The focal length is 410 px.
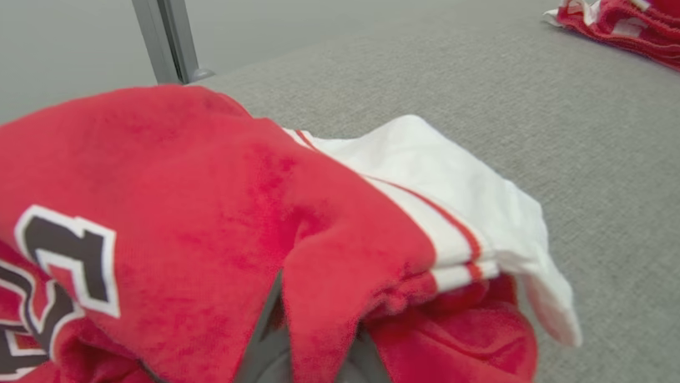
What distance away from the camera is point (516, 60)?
1.013 ft

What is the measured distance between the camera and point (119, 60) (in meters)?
0.530

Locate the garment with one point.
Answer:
(219, 204)

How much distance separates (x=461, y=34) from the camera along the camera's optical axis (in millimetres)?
353

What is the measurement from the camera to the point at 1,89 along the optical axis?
18.00 inches

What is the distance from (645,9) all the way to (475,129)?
204mm

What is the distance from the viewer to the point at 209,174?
0.373 ft

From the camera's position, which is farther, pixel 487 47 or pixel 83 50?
pixel 83 50

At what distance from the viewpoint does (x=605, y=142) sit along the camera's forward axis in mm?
227

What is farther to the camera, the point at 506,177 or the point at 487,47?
the point at 487,47

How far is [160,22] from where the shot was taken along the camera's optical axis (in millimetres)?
549

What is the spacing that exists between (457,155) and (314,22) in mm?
622

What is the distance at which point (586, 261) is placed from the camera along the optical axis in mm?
163

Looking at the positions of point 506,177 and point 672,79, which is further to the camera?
point 672,79

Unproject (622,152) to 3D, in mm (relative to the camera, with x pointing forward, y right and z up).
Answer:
(221, 146, 20)

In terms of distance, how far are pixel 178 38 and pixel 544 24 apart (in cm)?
44.7

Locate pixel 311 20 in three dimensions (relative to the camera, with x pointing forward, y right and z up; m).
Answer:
(0.691, -0.046, 0.269)

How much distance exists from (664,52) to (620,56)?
2.8 cm
